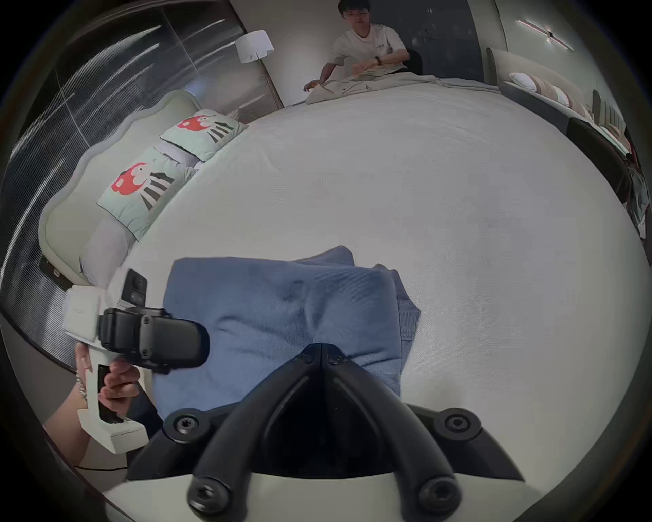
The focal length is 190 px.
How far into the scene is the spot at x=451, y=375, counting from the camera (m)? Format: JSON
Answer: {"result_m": 0.092}
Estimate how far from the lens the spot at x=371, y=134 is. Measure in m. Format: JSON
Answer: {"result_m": 0.299}
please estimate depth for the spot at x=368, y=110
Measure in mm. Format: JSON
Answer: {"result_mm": 407}
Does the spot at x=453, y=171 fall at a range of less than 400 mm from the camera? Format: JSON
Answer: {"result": true}
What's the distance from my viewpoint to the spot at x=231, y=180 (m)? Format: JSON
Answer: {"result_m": 0.399}
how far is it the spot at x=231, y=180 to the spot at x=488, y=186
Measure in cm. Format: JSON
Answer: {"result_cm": 48.9}
